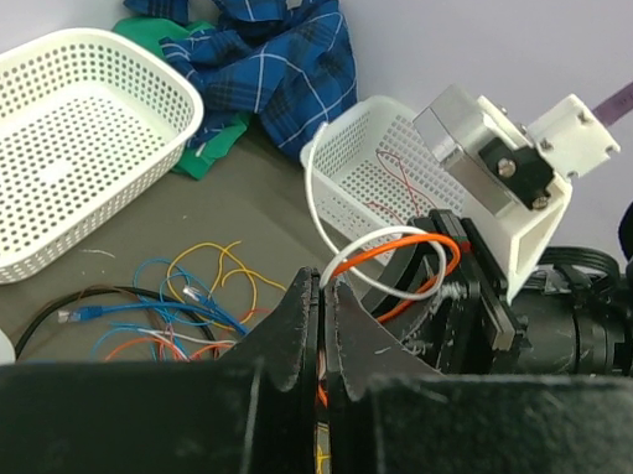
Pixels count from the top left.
At what distance from the camera does the spot at (266, 337) appear? Roughly is fine.
0.09 meters
How far back from the lens is the spot at (20, 238)? Roughly is fine.
0.55 meters
For this photo, is the spot at (461, 128) or the spot at (504, 5) closer to the camera?
the spot at (461, 128)
